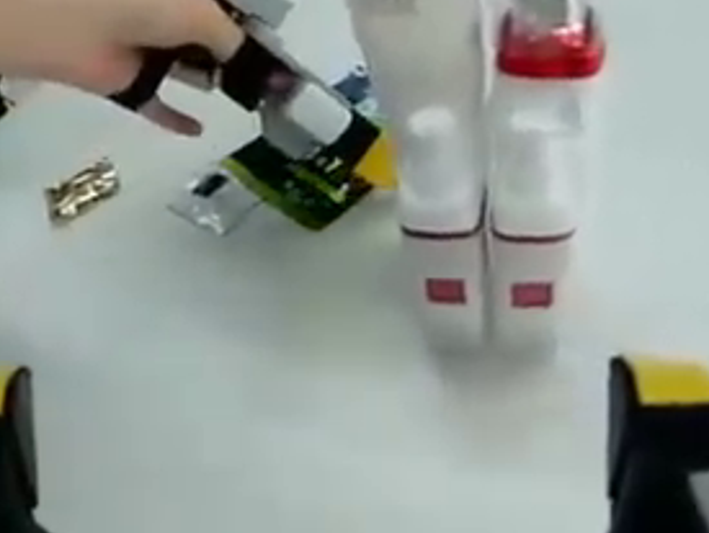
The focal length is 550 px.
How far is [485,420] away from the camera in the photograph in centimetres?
21.5

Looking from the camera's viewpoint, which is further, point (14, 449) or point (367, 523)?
point (367, 523)

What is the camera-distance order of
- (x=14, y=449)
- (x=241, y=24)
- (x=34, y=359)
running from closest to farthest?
(x=14, y=449)
(x=241, y=24)
(x=34, y=359)

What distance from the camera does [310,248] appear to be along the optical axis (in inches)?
11.98

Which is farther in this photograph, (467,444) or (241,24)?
(241,24)

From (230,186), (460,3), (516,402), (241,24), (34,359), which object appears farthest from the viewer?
(230,186)

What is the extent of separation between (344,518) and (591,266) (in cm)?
16.1

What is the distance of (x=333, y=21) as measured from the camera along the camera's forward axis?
1.665 feet

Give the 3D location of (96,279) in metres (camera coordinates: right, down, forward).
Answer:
(-0.163, 0.015, 0.322)

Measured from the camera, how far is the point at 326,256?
297 mm

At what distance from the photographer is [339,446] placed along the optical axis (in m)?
0.22

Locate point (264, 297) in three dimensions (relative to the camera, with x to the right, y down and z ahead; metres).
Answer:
(-0.047, 0.017, 0.287)

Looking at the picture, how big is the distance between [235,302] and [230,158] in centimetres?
13.4

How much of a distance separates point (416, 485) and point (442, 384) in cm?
4.7

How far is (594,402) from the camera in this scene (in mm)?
206

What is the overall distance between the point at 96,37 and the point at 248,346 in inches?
6.42

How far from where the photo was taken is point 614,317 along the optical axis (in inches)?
9.00

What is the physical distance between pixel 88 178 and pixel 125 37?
23.1 centimetres

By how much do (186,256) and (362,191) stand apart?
114mm

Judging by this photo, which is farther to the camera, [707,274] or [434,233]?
[707,274]

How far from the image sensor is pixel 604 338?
0.22 m

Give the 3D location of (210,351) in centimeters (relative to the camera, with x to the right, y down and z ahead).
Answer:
(-7.2, 4.6, 27.0)

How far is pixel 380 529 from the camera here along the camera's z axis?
194 mm
